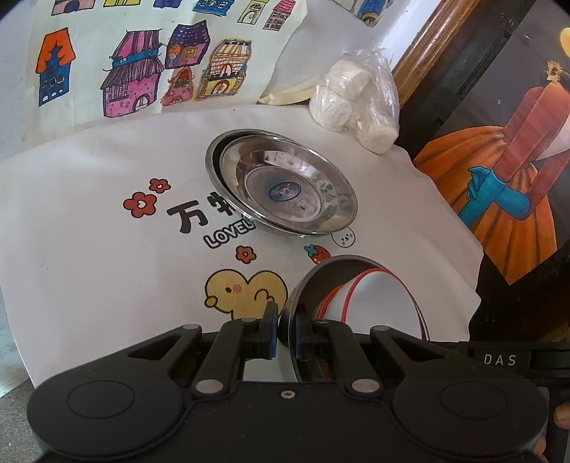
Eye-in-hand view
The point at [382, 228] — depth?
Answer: about 35.7 cm
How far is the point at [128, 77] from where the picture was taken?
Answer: about 21.8 cm
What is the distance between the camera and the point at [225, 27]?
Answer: about 25.0 cm
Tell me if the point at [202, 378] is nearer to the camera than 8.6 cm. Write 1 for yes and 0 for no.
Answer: 1
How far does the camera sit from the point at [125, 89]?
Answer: about 22.8 cm
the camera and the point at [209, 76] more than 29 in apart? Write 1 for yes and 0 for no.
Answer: 0
